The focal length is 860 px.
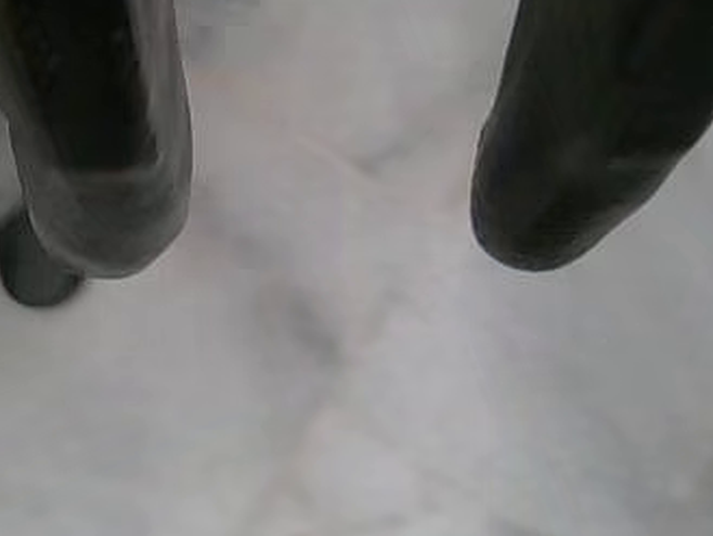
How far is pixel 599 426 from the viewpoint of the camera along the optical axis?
63.4 centimetres

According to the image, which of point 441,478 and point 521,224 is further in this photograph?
point 441,478

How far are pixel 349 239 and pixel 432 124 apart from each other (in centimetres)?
10.5

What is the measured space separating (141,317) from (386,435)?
0.620ft

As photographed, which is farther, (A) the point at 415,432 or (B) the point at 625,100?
(A) the point at 415,432

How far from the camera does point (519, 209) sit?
96 millimetres

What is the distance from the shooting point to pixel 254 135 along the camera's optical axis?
2.003 feet

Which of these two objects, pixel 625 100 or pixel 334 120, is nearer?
pixel 625 100

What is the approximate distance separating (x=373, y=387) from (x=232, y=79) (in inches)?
9.50

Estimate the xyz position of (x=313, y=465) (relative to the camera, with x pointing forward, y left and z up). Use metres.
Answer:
(0.598, 0.031, -0.136)

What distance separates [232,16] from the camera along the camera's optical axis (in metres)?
0.615

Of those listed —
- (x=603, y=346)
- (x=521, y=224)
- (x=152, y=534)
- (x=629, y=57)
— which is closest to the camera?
(x=629, y=57)

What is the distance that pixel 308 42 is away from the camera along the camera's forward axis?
2.044 ft

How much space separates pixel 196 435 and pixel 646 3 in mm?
555

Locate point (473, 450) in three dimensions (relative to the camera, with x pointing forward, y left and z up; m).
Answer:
(0.618, -0.080, -0.127)

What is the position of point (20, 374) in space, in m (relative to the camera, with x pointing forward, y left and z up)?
(0.568, 0.230, -0.073)

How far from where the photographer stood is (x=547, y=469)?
62.5cm

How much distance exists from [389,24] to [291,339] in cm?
24.2

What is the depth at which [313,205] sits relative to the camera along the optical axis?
614mm

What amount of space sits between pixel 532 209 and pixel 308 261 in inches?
20.44

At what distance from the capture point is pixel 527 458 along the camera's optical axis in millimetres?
624

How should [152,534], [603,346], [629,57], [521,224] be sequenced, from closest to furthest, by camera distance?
[629,57] → [521,224] → [152,534] → [603,346]

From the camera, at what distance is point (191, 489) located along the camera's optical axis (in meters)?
0.583
